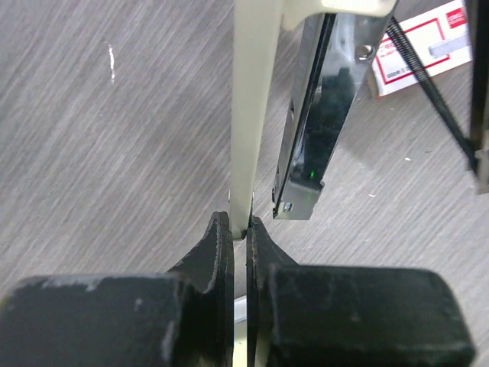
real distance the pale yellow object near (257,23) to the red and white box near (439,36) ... 188 millimetres
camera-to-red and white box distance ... 184 millimetres
